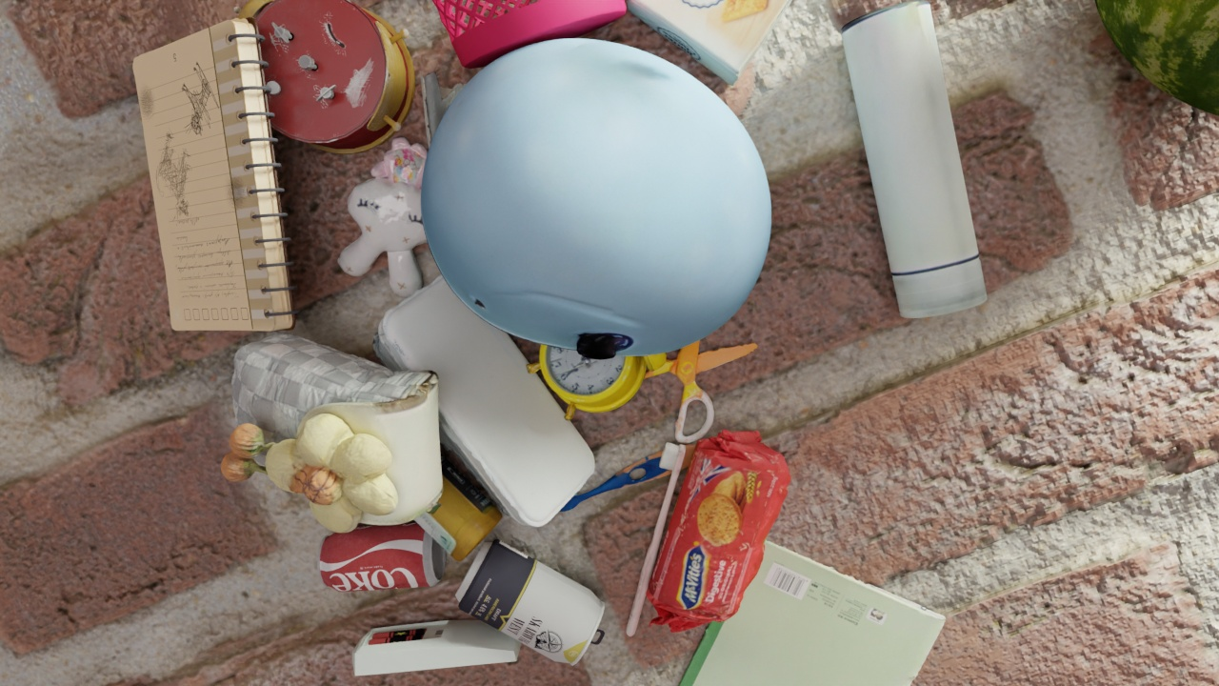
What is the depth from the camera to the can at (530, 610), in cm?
73.2
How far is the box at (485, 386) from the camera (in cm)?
72.9
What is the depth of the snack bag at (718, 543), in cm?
71.1
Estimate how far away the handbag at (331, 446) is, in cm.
63.4
